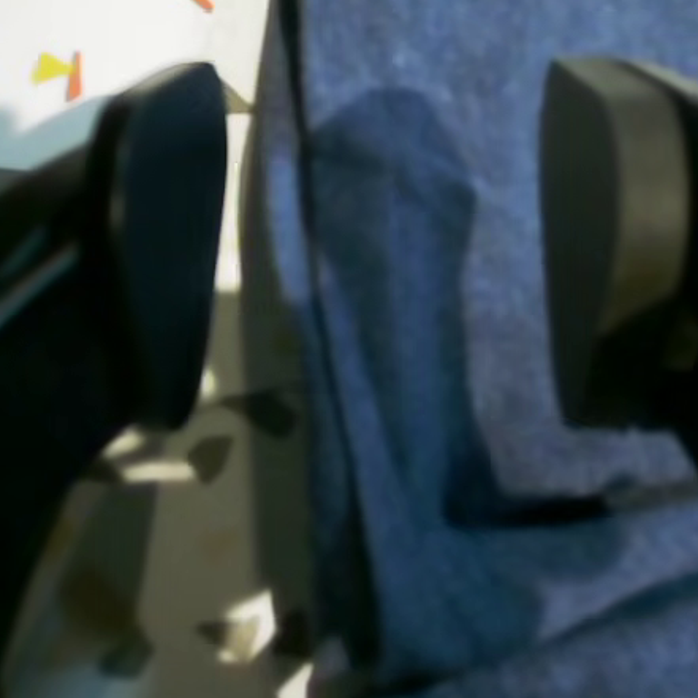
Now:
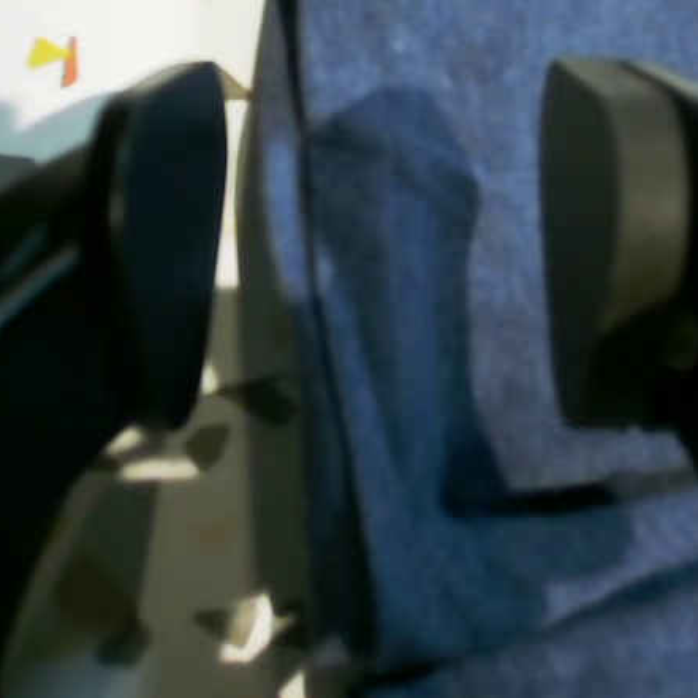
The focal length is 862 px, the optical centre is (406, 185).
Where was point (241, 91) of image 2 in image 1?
[243, 105]
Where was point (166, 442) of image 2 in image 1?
[166, 445]
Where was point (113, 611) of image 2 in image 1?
[115, 621]
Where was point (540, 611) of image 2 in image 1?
[542, 623]
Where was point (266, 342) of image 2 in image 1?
[269, 354]
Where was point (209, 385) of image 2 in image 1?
[209, 390]
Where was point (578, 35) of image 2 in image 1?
[577, 48]
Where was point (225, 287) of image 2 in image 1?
[225, 292]
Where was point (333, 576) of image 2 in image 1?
[336, 588]
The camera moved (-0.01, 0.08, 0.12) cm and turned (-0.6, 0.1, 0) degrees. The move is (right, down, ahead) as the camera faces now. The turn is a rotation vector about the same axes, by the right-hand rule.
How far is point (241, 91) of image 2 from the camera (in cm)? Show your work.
In image 1: (243, 105)
Lens distortion: small
Without the rotation = (243, 105) rotated by (0.6, -0.1, 0) degrees = (241, 96)
Shift in y = 96 - 91 = 5 px, too small to triangulate
Estimated depth ≈ 15.9 cm
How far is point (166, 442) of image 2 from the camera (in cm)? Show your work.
In image 1: (166, 445)
Lens distortion: small
Without the rotation = (166, 445) rotated by (0.6, -0.1, 0) degrees = (165, 435)
Shift in y = 435 - 442 = -7 px, too small to triangulate
Estimated depth ≈ 14.6 cm
